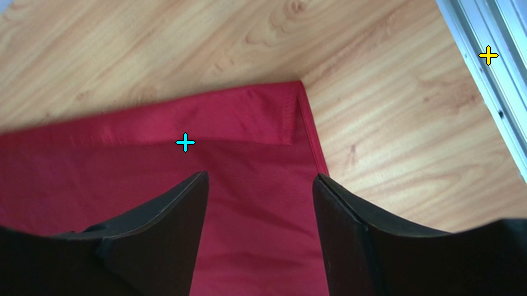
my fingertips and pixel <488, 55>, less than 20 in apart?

yep

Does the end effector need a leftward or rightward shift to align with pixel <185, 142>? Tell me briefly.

Relative to the gripper, pixel <185, 142> is on the left.

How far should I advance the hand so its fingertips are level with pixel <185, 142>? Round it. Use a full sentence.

The fingertips would come level with pixel <185, 142> after a forward move of 3 in.

